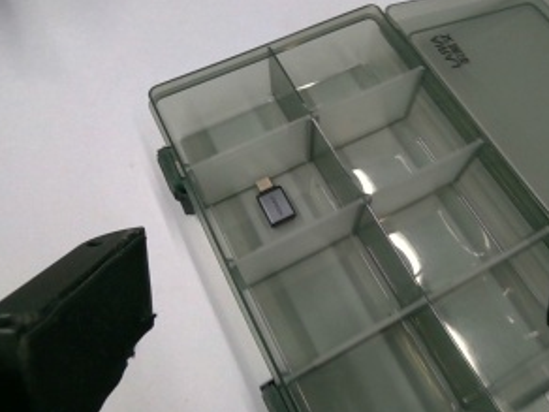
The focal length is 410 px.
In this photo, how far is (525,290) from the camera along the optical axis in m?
0.19

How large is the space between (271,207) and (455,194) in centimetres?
9.9

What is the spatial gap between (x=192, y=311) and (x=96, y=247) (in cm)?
12.6

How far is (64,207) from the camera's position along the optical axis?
22.9 centimetres

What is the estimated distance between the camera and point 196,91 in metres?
0.21

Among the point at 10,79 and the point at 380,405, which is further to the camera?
the point at 10,79

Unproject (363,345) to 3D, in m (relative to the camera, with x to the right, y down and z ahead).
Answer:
(0.042, 0.065, 0.188)

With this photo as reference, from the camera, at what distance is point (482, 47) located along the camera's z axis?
0.24 metres

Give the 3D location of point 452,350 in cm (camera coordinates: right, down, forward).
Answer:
(7.0, 5.7, 15.3)

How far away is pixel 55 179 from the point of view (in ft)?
0.78

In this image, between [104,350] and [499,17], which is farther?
[499,17]

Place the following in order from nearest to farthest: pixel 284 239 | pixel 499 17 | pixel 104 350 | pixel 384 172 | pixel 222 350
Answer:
pixel 104 350, pixel 284 239, pixel 222 350, pixel 384 172, pixel 499 17

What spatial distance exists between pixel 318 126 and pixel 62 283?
141 millimetres

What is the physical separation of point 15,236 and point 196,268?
98 millimetres

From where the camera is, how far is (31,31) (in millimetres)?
284

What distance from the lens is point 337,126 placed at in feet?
0.69

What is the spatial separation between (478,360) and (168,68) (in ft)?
0.79

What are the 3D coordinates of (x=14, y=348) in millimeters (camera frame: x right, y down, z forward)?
(-34, 19, 57)

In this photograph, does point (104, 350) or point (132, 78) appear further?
point (132, 78)

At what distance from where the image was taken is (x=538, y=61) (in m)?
0.24

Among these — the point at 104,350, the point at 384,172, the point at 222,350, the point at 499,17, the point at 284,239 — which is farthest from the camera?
the point at 499,17

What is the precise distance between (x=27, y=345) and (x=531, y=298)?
20.8cm

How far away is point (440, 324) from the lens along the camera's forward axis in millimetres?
151
